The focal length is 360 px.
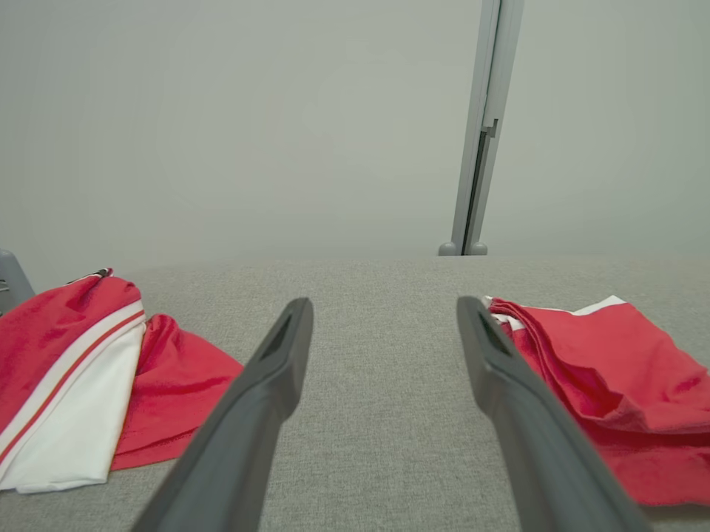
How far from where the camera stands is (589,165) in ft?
2.39

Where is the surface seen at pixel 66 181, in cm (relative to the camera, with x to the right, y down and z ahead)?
(-55.2, -16.2, 74.7)

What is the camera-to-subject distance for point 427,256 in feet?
2.75

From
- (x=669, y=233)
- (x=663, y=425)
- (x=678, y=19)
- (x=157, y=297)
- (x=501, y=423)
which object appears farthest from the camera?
(x=669, y=233)

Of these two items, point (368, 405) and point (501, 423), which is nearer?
point (501, 423)

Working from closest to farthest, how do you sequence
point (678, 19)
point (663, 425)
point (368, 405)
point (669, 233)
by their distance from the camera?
1. point (663, 425)
2. point (368, 405)
3. point (678, 19)
4. point (669, 233)

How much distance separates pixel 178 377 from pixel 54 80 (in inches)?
26.62

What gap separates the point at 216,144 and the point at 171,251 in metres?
0.26

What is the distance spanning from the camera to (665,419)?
170 mm

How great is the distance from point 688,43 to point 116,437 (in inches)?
40.05

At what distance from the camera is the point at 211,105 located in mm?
687

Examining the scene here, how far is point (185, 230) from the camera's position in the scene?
80.1cm

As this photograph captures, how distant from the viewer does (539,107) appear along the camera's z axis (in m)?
0.68

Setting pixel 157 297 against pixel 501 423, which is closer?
pixel 501 423

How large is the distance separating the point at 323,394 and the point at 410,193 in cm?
57.2

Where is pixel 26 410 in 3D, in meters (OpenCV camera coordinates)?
(-0.217, 0.096, 0.250)

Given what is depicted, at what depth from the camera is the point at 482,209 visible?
0.78 m

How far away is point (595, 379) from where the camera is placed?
0.600 feet

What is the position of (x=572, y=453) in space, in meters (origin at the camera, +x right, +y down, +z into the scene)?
(0.037, 0.032, 0.056)

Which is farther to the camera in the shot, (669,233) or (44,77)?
(669,233)

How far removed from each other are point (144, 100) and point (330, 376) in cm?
64.8

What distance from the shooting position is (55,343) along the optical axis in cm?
26.6

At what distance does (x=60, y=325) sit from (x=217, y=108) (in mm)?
532
